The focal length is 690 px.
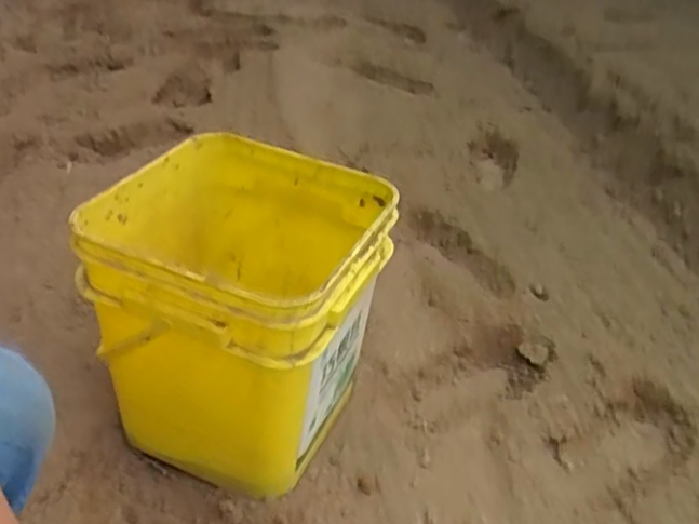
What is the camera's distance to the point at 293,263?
0.805 m

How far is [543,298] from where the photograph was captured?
1.109m

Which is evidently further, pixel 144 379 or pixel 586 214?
pixel 586 214

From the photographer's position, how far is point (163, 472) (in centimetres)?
76.0

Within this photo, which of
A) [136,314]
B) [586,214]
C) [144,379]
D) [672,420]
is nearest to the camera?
[136,314]

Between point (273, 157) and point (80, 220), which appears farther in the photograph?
point (273, 157)

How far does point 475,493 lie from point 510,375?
25.7cm

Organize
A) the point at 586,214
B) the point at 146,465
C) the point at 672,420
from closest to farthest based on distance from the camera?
the point at 146,465, the point at 672,420, the point at 586,214

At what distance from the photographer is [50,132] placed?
1.376 m

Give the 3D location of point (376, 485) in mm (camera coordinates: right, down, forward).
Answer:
(29, 241, 737)

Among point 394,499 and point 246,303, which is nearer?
point 246,303

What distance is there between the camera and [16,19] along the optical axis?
75.54 inches

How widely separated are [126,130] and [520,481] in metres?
1.051

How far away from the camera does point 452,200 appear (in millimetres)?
1329

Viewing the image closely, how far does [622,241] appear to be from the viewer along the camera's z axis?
4.438 ft

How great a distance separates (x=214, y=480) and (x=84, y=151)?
2.829 feet

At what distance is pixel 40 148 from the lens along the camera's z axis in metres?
1.335

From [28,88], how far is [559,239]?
1.222m

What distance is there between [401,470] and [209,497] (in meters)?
0.211

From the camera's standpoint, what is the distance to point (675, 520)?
2.543 ft

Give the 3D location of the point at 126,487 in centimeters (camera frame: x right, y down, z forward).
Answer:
(-24.4, 24.8, 75.0)

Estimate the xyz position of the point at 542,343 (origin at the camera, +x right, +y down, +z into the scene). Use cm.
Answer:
(28.6, 12.0, 101.4)

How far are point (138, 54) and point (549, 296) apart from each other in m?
1.214
